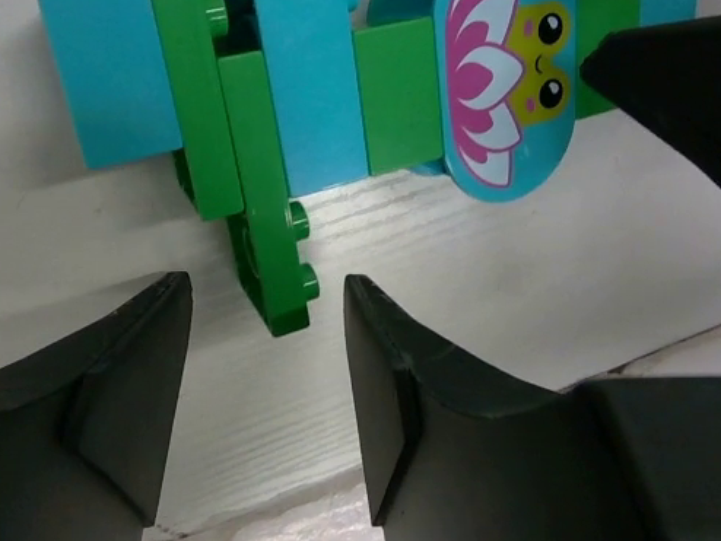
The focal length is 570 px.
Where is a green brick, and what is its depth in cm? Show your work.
Location: (399, 75)
Opposite edges: (392, 23), (409, 166)
Apparent size = √((409 - 392)² + (166 - 23)²) = 144 px
Actual size ≈ 3.1 cm
Depth = focal length · actual size / apparent size = 570 · 3.1 / 144 = 12.3 cm
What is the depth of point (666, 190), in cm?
20.5
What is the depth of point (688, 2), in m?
0.142
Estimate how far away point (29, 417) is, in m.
0.061
